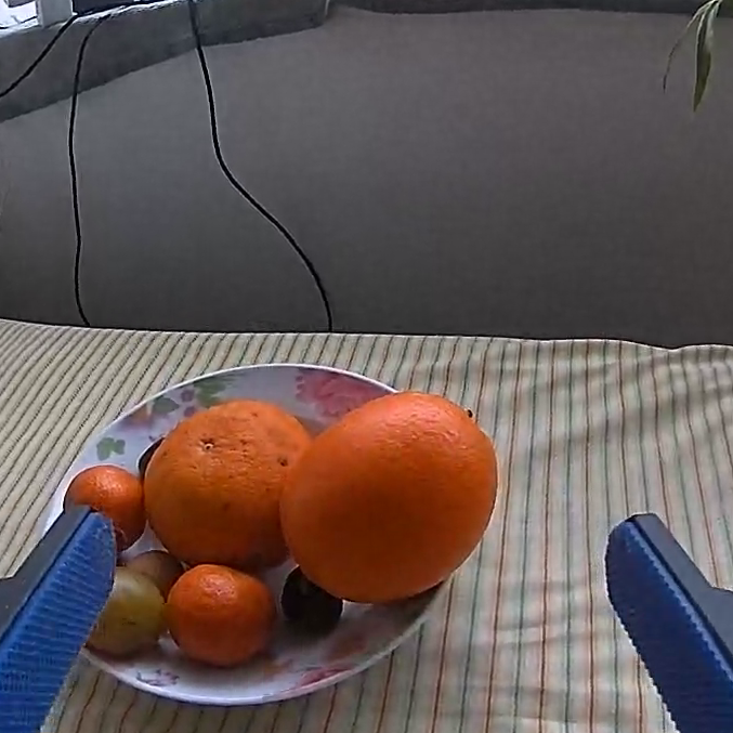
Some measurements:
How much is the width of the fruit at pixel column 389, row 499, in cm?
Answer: ~7.4 cm
